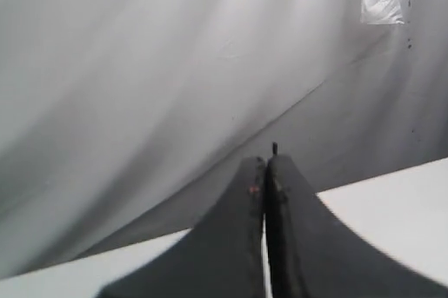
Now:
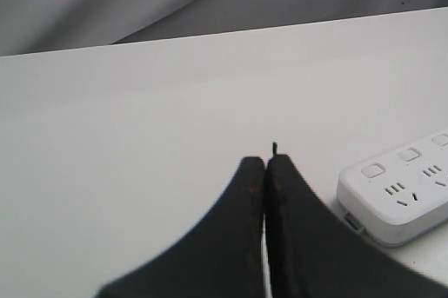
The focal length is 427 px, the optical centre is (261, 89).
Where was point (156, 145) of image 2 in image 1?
out of view
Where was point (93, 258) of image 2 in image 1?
out of view
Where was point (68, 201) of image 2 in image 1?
out of view
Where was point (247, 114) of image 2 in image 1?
out of view
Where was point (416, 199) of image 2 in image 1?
out of view
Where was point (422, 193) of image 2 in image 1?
out of view
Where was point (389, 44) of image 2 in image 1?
[408, 215]
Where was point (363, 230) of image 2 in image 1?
out of view
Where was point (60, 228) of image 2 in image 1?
out of view
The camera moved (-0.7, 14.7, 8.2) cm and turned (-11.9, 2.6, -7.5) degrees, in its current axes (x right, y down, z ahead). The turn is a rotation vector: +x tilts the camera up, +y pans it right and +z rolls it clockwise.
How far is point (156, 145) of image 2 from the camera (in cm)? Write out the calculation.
Match in image 1: out of view, so can't triangulate
Estimated depth ≈ 43.3 cm
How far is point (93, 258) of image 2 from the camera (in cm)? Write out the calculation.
Match in image 1: out of view, so can't triangulate
Estimated depth ≈ 32.0 cm
